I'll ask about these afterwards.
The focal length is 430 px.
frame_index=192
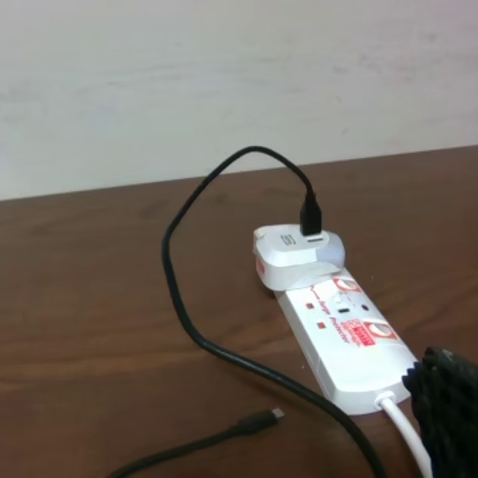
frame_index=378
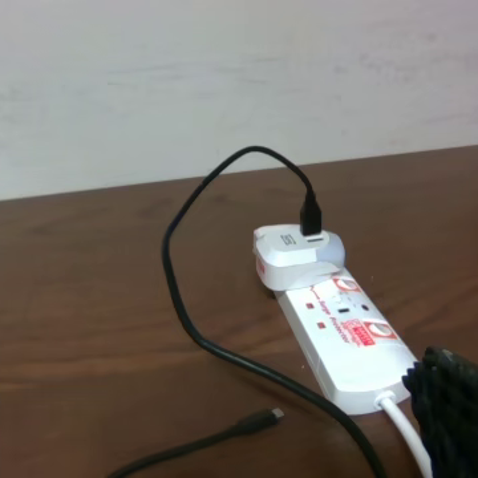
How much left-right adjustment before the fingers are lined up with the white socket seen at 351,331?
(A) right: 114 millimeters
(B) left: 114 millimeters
(A)

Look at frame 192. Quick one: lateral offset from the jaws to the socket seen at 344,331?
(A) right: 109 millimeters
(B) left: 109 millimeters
(A)

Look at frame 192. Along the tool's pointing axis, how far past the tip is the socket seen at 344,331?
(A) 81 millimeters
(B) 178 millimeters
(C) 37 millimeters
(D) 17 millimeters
(B)

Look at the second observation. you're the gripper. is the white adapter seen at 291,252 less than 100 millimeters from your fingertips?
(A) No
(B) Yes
(A)

